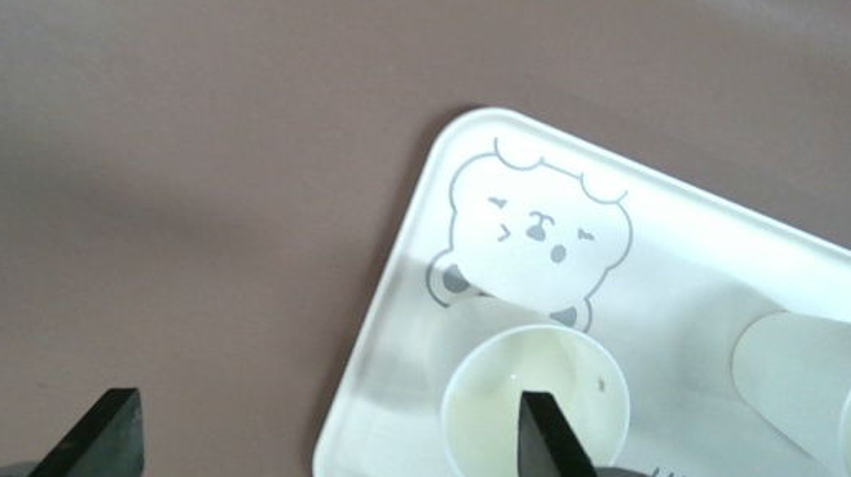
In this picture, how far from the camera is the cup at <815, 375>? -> In this image, the depth of the cup at <815, 375> is roughly 291 mm.
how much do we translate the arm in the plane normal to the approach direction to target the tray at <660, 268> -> Pointing the fingers straight at the tray calls for a shift of 164 mm to the right and 2 mm up.
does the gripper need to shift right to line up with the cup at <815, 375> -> yep
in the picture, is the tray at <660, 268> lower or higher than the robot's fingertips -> The tray at <660, 268> is higher in the picture.
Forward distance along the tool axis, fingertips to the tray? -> Depth-wise, along the approach, the tray lies in front of the fingers by 175 mm.
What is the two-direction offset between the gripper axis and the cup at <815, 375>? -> Aligning the claw with the cup at <815, 375> in the tool frame takes 214 mm to the right and 37 mm down.
